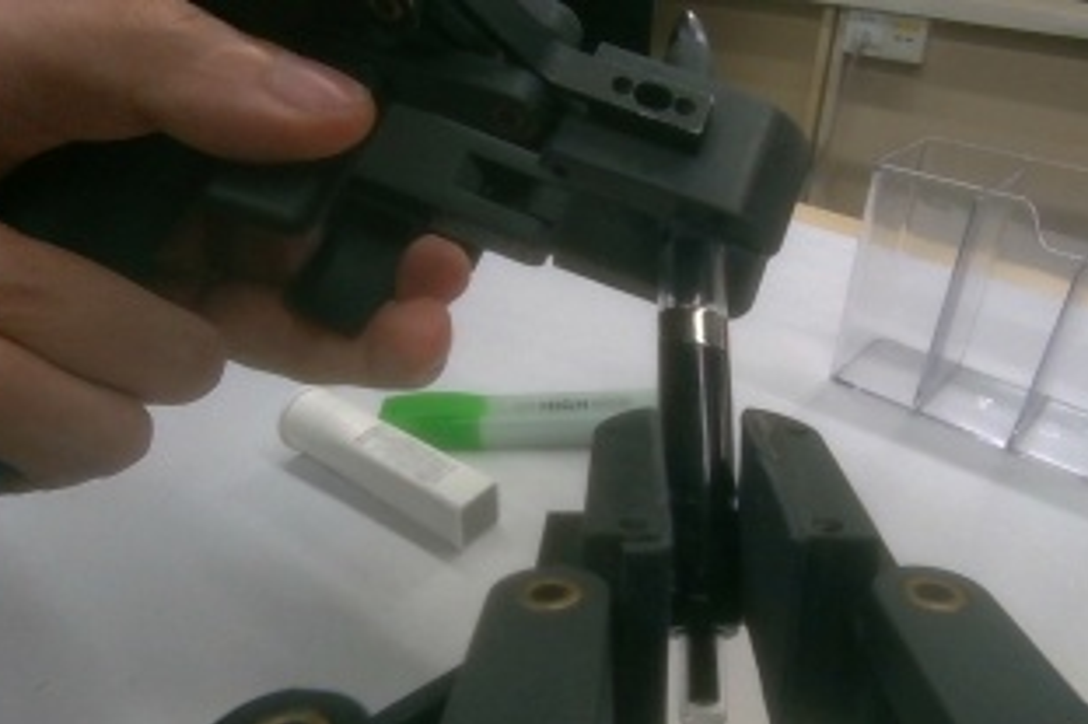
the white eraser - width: 2.4 cm
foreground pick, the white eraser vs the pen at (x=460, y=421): the white eraser
